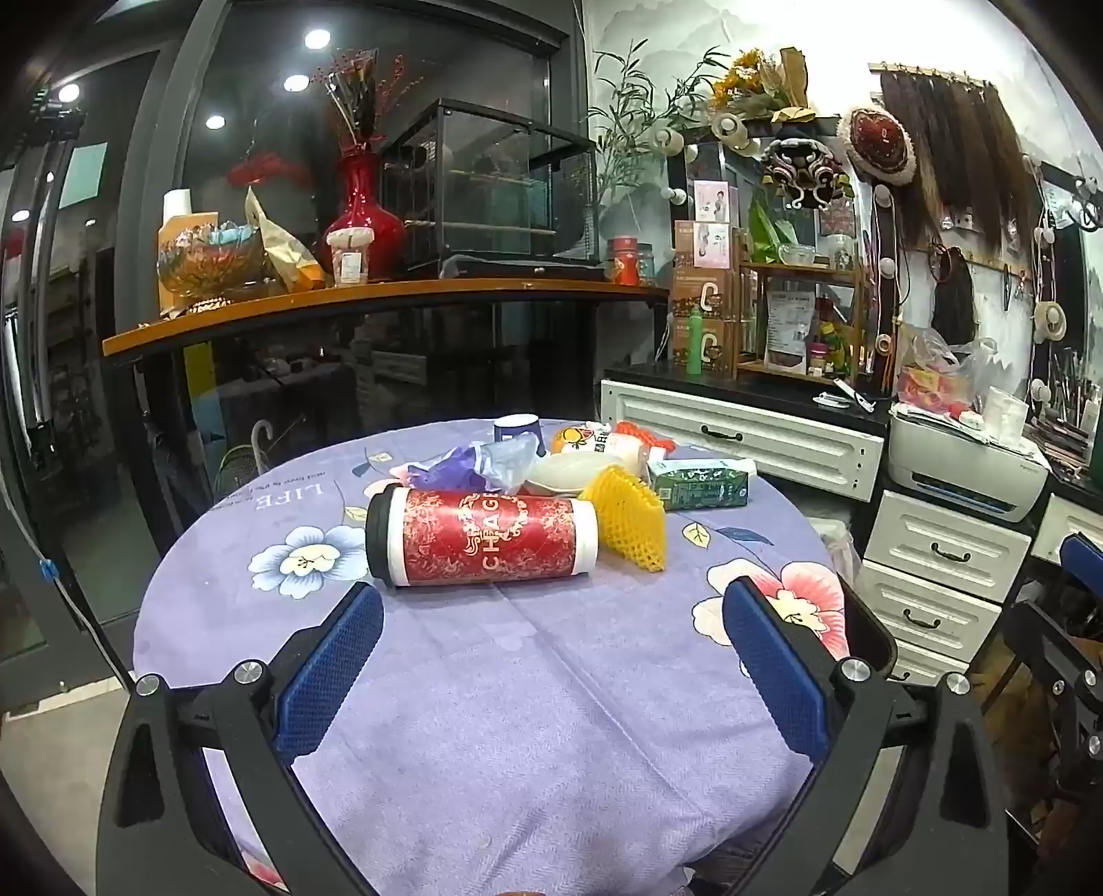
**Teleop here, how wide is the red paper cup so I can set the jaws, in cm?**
6.9 cm

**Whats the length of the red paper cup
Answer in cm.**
18.0 cm

